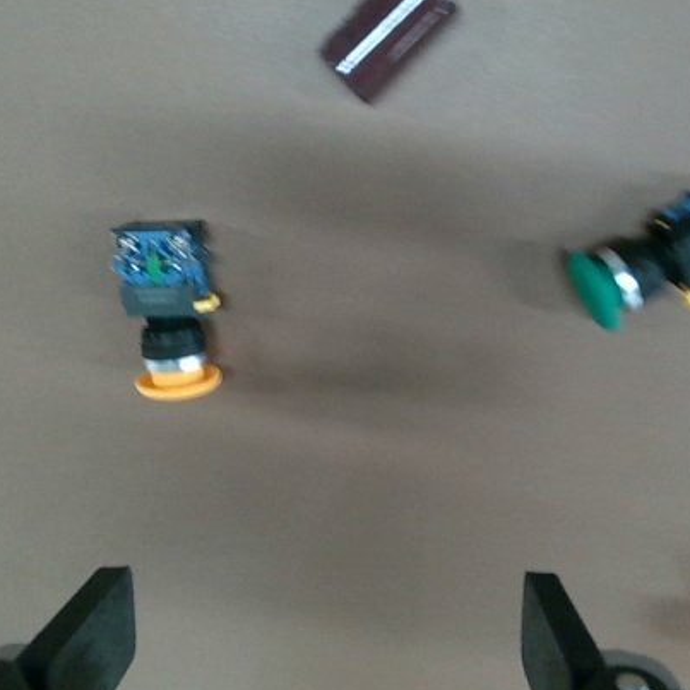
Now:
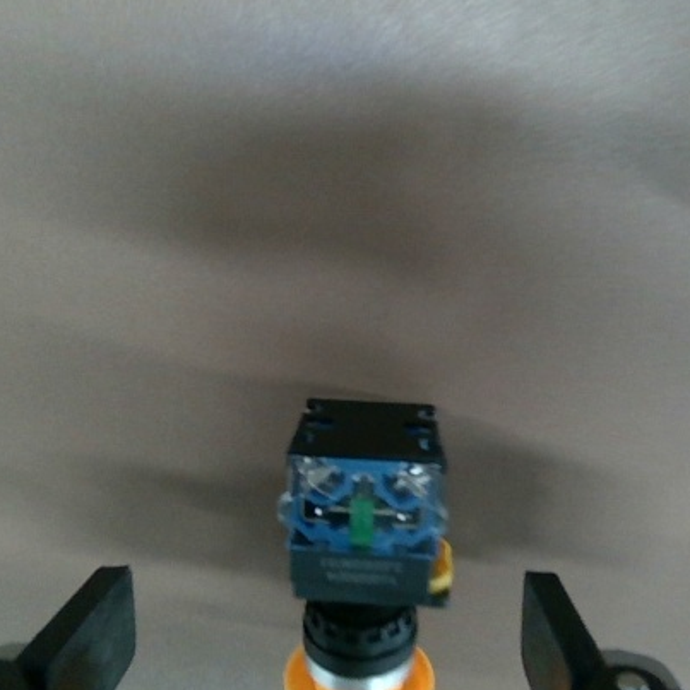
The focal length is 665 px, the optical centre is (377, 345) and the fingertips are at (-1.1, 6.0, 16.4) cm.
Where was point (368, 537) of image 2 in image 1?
[158, 277]
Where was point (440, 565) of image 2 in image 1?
[203, 296]
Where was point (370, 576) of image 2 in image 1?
[162, 298]
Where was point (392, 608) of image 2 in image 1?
[179, 319]
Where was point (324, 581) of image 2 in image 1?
[139, 303]
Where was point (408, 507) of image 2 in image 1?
[176, 259]
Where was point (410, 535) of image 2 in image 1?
[179, 274]
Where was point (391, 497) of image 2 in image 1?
[166, 253]
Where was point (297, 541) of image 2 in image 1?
[122, 282]
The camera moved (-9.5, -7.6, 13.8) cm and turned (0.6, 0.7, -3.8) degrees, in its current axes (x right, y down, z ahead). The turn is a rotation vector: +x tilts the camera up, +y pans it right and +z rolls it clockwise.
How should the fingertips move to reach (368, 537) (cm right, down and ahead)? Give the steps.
Same point in image 1: (158, 277)
Lens distortion: small
Corrected for the turn = (158, 277) rotated by (-0.6, -0.7, 3.8) degrees = (154, 269)
Disparity in y = 269 - 537 = -268 px
Pixels from centre = 269 - 345 = -76 px
Depth = (focal length * move down - pixels from centre * move ahead) / disparity = (665 * (-7.6) - (-76) * 13.8) / (-268) = (-5054 - (-1048.8)) / (-268) = -4005.2 / (-268) = 14.9 cm
Right of the camera = (x - centre x) * depth / focal length = (368 - 377) * 14.9 / 665 = -0.2 cm
Down from the camera = (y - centre y) * depth / focal length = (537 - 345) * 14.9 / 665 = 4.3 cm
Offset = (right, down, depth) - fingertips = (-0.2, 4.3, 14.9) - (-1.1, 6.0, 16.4) = (0.9, -1.7, -1.5) cm
If I closed now, would that point be between the fingertips? maybe
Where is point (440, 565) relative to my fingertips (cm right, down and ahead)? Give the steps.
Same point in image 1: (203, 296)
Lens distortion: small
Corrected for the turn = (203, 296) rotated by (-0.6, -0.7, 3.8) degrees = (198, 291)
Disparity in y = 291 - 565 = -274 px
Pixels from centre = 291 - 345 = -54 px
Depth = (focal length * move down - pixels from centre * move ahead) / disparity = (665 * (-7.6) - (-54) * 13.8) / (-274) = (-5054 - (-745.2)) / (-274) = -4308.8 / (-274) = 15.7 cm
Right of the camera = (x - centre x) * depth / focal length = (440 - 377) * 15.7 / 665 = 1.5 cm
Down from the camera = (y - centre y) * depth / focal length = (565 - 345) * 15.7 / 665 = 5.2 cm
Offset = (right, down, depth) - fingertips = (1.5, 5.2, 15.7) - (-1.1, 6.0, 16.4) = (2.6, -0.8, -0.7) cm
If I closed now, would that point be between the fingertips? maybe
